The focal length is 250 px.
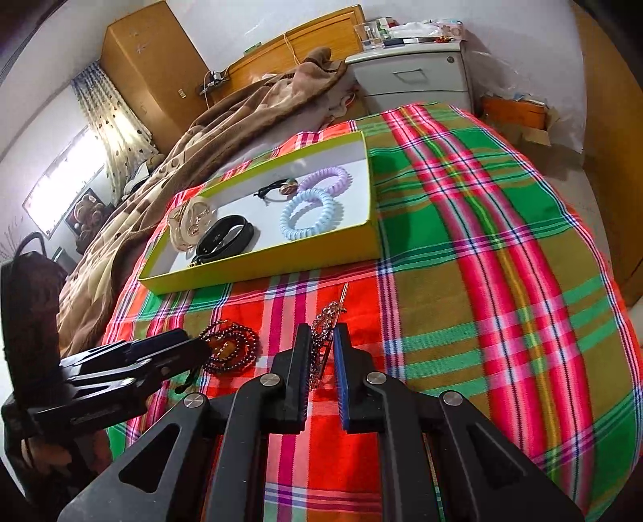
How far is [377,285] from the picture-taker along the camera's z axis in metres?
0.153

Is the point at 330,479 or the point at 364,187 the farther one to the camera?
the point at 364,187

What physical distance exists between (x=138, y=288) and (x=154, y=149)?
8.182ft

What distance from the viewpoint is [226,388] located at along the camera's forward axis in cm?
14.8

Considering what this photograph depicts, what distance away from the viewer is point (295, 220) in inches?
8.88

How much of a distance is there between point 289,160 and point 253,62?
1.583 meters

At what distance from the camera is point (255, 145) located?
56.9 cm

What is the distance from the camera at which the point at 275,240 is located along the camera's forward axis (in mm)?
220

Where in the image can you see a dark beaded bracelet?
[233,345]

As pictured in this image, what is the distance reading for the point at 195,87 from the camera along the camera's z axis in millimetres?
1432

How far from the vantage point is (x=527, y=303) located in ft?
0.344

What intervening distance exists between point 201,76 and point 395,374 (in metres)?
2.364

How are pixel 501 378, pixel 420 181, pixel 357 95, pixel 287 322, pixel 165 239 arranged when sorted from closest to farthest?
pixel 501 378 → pixel 287 322 → pixel 420 181 → pixel 165 239 → pixel 357 95

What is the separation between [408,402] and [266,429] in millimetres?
44

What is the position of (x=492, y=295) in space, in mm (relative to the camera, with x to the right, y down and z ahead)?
(100, 15, 118)

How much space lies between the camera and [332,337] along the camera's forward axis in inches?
4.44

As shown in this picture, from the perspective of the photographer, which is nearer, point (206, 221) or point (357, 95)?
point (206, 221)

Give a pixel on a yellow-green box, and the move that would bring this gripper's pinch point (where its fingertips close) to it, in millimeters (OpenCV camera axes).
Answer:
(257,270), offset (-50, -36, 61)

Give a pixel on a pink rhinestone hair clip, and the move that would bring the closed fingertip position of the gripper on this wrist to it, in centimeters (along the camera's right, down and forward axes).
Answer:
(325,325), offset (0.2, -0.7, 0.0)

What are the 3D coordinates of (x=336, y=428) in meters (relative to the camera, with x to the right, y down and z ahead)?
(0.009, 0.083, 0.110)
